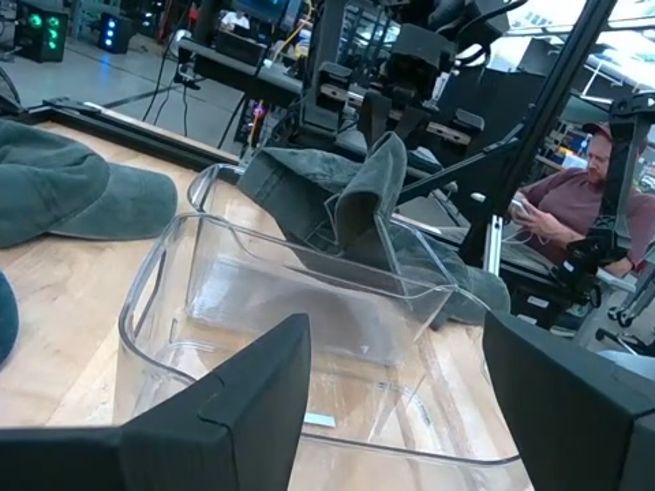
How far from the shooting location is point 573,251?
877 mm

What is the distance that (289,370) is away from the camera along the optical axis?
8.4 centimetres

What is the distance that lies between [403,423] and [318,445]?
3.36 inches

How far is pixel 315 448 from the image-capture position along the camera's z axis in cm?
30.9

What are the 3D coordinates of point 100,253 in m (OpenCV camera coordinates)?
(-0.216, 0.007, 0.431)

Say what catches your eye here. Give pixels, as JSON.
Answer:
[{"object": "seated person", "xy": [580, 205]}]

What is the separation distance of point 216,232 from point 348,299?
0.408 feet

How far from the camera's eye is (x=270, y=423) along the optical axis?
7.3 cm

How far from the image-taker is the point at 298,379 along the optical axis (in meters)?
0.09

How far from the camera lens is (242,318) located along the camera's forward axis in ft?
1.26

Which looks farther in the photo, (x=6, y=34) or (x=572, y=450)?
(x=6, y=34)

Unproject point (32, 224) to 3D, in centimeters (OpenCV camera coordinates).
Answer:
(-25.6, -1.8, 39.5)

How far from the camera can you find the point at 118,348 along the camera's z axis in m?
0.33

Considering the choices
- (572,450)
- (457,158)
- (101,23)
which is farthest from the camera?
(101,23)

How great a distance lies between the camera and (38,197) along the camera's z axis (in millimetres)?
395

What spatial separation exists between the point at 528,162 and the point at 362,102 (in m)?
0.39

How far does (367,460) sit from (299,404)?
0.26 m

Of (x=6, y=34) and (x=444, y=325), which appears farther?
(x=6, y=34)
